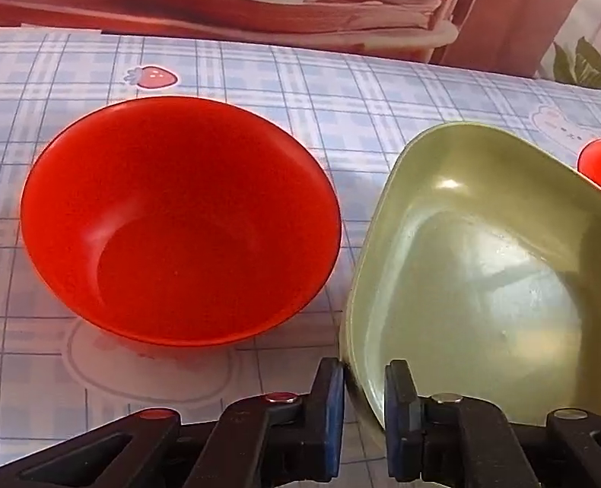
[request] Is the gap between the camera and the spot at pixel (488, 315) smaller than 10 inches? True or false?
[reply] true
[request] Tell me how far it is between the spot at pixel (138, 329) and the spot at pixel (488, 315).
[reply] 5.3 inches
[request] depth of the spot at pixel (20, 427)
[reply] 7.3 inches
[request] In terms of distance from the camera, by what margin does the spot at pixel (257, 41) exceed the spot at pixel (138, 329)?
[reply] 9.9 inches
[request] Give the depth of the spot at pixel (122, 217) relative to the camera.
[reply] 9.2 inches
[request] Find the depth of the spot at pixel (328, 294).
[reply] 9.9 inches
